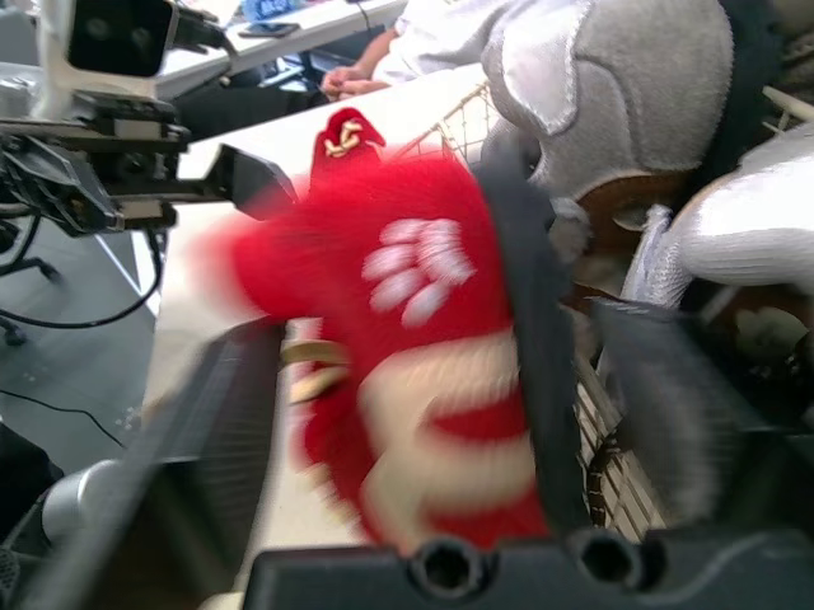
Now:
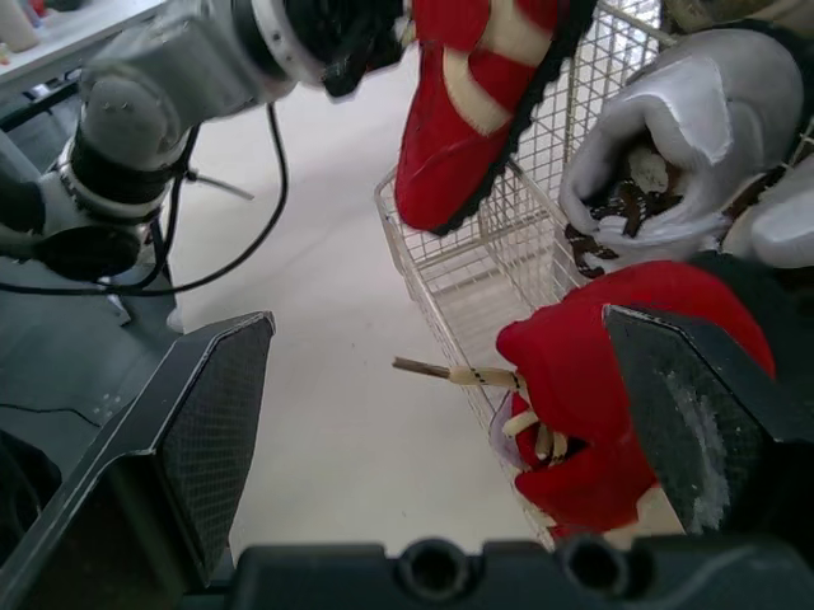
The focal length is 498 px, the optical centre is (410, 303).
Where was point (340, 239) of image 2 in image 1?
hidden
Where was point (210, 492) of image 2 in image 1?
on the gripper
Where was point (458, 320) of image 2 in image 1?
hidden
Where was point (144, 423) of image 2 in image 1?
on the gripper
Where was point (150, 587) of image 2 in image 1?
on the gripper
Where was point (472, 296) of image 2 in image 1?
hidden
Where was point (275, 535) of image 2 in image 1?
hidden
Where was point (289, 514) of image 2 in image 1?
hidden
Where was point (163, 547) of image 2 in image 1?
on the gripper
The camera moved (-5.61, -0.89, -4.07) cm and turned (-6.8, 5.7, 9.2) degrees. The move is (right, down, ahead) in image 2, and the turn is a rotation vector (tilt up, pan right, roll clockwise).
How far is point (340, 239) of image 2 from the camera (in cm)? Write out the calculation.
Same point in image 1: hidden, so can't triangulate
Depth ≈ 43.4 cm
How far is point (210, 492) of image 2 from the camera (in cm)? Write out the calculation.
Same point in image 1: it moves with the camera, so can't triangulate
Depth ≈ 7.1 cm
